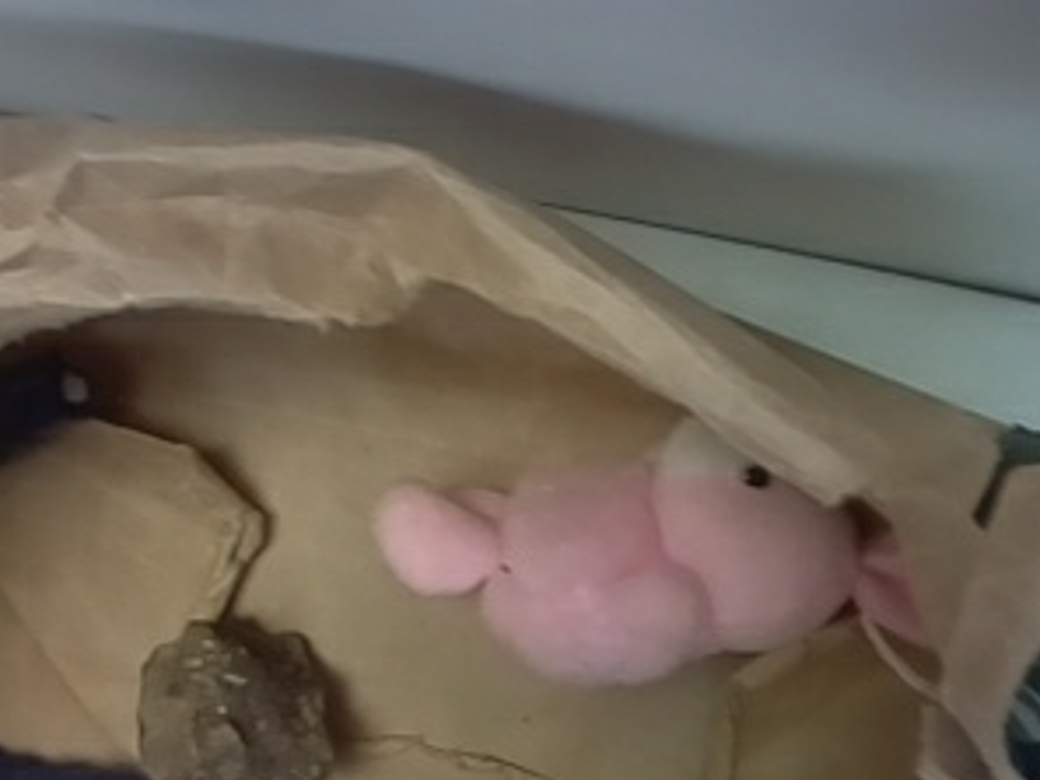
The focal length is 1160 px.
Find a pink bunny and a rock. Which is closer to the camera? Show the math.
Pink bunny: at (618, 575), depth ≈ 17.9 cm
Rock: at (229, 690), depth ≈ 20.5 cm
Depths: 17.9 < 20.5
Closer to the camera: pink bunny
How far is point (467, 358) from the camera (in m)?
0.204
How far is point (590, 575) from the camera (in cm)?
17.9
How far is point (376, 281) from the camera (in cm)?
12.0
